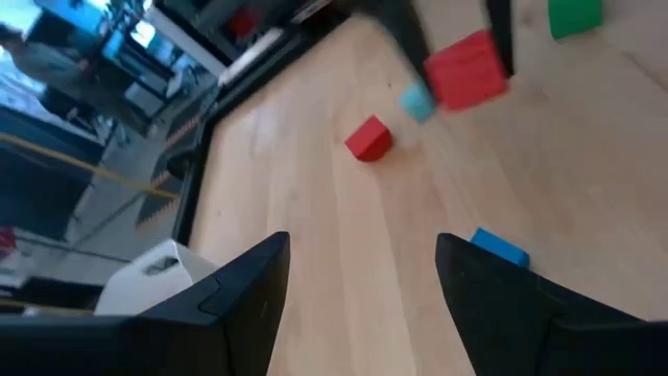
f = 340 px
Planning a pinch grasp: is the red block at pixel (370,141) narrower than the 2 centimeters finger gap? no
please estimate depth for the red block at pixel (370,141)
Give it in cm. 29.8 centimeters
camera to the pale blue block at pixel (415,100) distance pls
Give it in cm. 29.4 centimeters
